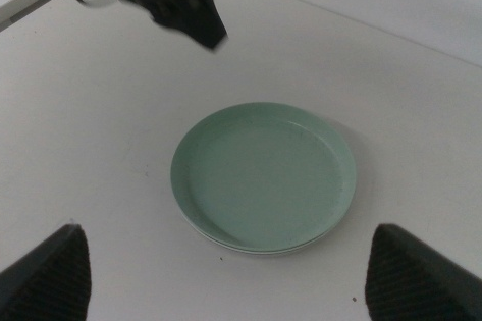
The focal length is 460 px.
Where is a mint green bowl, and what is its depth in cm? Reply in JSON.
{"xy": [264, 169], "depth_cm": 49.1}
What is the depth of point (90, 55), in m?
0.67
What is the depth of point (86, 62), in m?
0.66
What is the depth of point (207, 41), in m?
0.37
